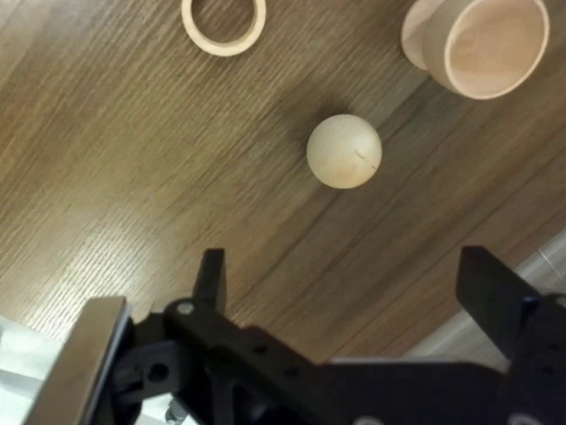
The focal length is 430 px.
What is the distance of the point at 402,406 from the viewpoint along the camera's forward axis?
0.268 ft

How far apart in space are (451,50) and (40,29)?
201mm

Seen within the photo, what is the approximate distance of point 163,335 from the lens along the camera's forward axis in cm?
11.0

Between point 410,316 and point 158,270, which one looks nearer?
point 158,270

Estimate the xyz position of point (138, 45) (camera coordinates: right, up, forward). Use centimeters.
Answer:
(-7.5, 8.7, 22.4)

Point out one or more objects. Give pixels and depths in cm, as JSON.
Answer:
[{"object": "sphere", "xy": [344, 151], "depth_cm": 22.9}, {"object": "cup", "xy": [495, 47], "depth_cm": 20.1}]

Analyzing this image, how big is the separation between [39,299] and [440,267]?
288mm

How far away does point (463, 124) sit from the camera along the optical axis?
0.887 ft

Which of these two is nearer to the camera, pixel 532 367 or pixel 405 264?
pixel 532 367

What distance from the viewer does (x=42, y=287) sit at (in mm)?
289

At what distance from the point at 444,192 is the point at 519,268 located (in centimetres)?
10.2

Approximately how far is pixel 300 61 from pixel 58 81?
130 mm

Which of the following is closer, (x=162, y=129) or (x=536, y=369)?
(x=536, y=369)

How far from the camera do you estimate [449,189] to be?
0.293 meters

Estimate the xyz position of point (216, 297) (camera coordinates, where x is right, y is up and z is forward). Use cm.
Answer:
(-1.9, -2.5, 12.4)

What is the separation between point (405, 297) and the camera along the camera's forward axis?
1.114 feet

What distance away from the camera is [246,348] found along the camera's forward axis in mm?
90

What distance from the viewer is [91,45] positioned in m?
0.221
